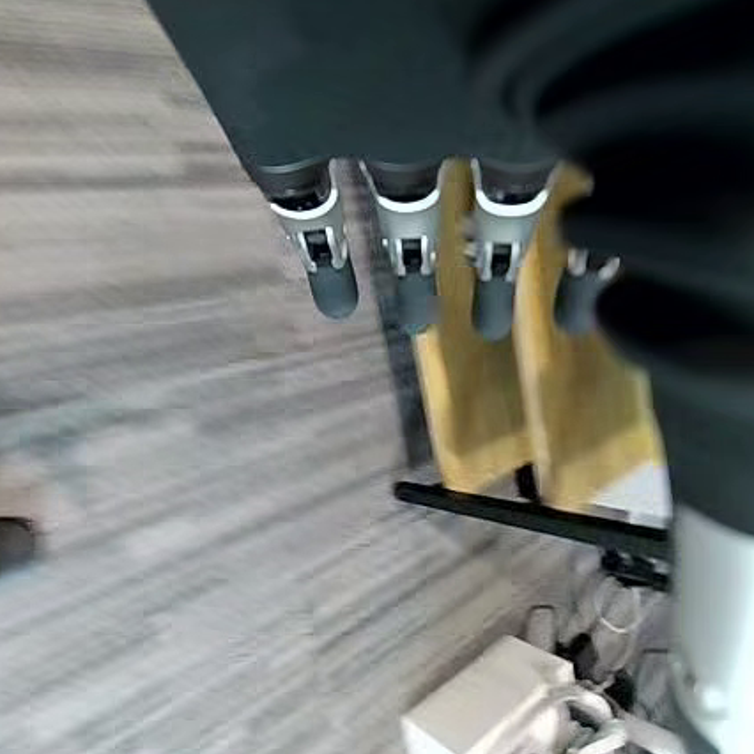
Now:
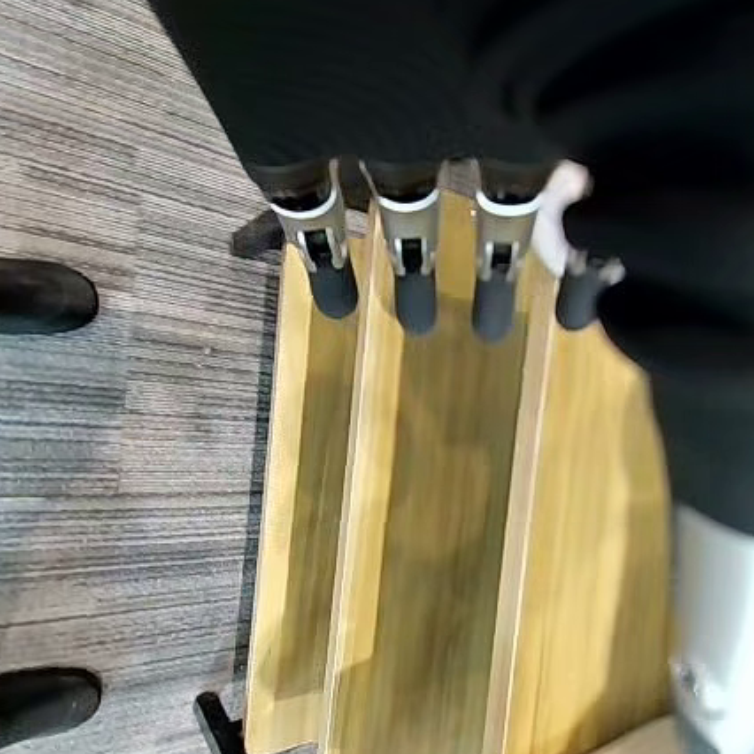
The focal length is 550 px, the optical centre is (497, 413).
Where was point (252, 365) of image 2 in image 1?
[355, 226]
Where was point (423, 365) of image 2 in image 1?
hidden
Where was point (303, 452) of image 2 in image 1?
hidden
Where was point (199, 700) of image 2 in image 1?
[397, 487]
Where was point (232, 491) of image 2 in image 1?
[372, 330]
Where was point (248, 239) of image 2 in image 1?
hidden
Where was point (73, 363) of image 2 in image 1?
[239, 250]
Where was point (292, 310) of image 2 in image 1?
hidden
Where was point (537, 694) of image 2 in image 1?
hidden
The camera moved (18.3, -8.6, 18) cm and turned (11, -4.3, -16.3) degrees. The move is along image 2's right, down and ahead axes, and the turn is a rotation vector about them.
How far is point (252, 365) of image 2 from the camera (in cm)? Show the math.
In image 1: (355, 226)
Lens distortion: small
Corrected for the turn = (355, 226) rotated by (-11, 4.3, 16.3) degrees = (444, 314)
Parallax in x = 444 − 252 = 192 px
Pixels from centre = 444 − 497 = -53 px
Depth = (focal length × move right − pixels from centre × move ahead) / parallax = (550 × 18.3 − (-53) × 18) / 192 = (10065 − (-954)) / 192 = 11019 / 192 = 57.4 cm
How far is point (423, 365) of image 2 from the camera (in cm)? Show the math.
In image 1: hidden, so can't triangulate
Depth by eye ≈ 37.5 cm
